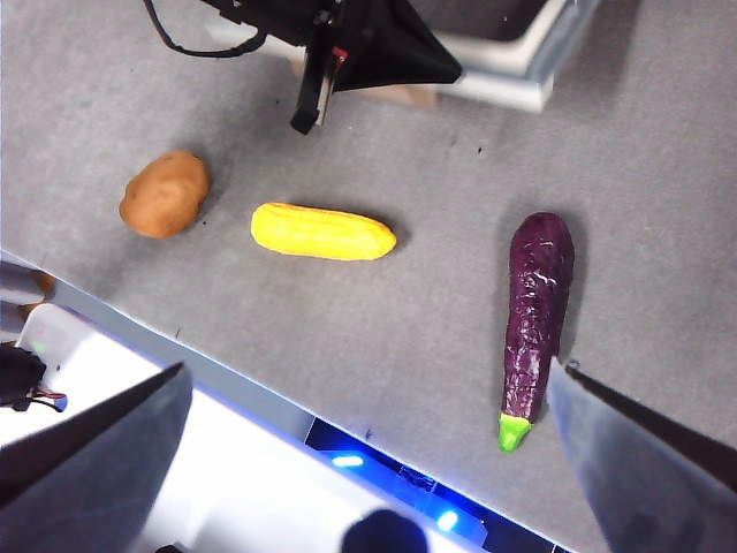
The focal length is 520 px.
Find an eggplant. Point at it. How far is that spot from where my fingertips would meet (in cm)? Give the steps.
Where the fingertips would meet: pixel (377, 375), depth ≈ 13.4 cm
Eggplant: pixel (541, 252), depth ≈ 35.5 cm
Forward = object depth − fingertip depth = 35.5 − 13.4 = 22.1 cm
Right of the fingertips ≈ 11.2 cm
Down from the fingertips ≈ -4.1 cm
Total distance = √(forward² + right² + down²) = √(22.1² + 11.2² + (-4.1)²) = 25.1 cm
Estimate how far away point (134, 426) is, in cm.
8.2
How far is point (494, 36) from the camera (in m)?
0.44
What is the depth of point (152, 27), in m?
0.61
